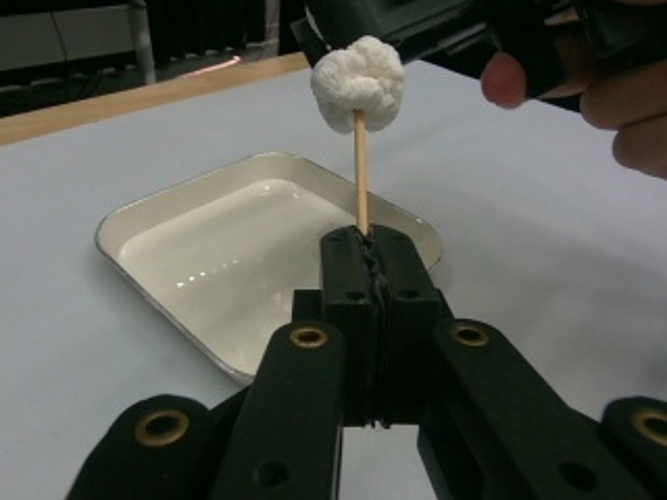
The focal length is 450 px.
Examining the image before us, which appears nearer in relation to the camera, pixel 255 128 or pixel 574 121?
pixel 255 128

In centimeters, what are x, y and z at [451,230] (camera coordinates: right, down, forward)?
(7.8, -1.3, 30.3)

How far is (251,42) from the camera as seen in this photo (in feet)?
7.94

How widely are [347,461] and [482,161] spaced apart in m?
0.29

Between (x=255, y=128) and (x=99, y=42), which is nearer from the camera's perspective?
(x=255, y=128)

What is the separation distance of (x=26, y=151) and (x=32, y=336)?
0.621ft

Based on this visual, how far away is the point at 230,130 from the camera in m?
0.39

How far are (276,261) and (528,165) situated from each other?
24.8 cm

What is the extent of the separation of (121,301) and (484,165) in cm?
29.5

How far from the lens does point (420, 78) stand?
21.12 inches

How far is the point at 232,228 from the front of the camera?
10.95 inches

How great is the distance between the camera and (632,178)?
39.1 centimetres

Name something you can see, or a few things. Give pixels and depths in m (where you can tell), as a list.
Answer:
- thin wooden stick (359, 173)
- white marshmallow (357, 84): 0.094 m

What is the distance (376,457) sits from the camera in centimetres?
17.8

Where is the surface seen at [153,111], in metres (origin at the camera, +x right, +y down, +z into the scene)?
(-0.162, -0.124, 0.400)

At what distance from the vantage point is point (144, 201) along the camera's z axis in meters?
0.26

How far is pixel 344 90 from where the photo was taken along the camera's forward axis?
94 millimetres

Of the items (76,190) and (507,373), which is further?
(76,190)
